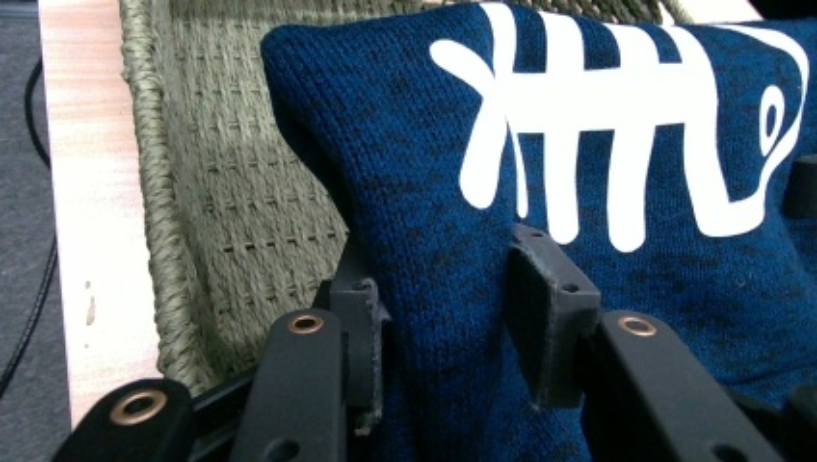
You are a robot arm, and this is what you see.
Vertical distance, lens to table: 0.217 m
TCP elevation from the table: 0.121 m
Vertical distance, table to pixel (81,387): 0.000 m
